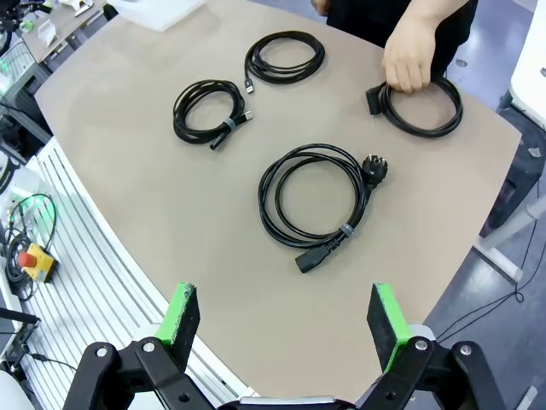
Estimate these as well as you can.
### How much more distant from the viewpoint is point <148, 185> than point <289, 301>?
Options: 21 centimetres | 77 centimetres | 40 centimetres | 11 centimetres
11 centimetres

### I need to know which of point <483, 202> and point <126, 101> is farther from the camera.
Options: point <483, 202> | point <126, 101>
point <126, 101>

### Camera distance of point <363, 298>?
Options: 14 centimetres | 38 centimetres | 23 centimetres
38 centimetres

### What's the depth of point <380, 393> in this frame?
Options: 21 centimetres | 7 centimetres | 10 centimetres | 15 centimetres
7 centimetres

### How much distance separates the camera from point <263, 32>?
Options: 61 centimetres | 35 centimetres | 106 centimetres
61 centimetres

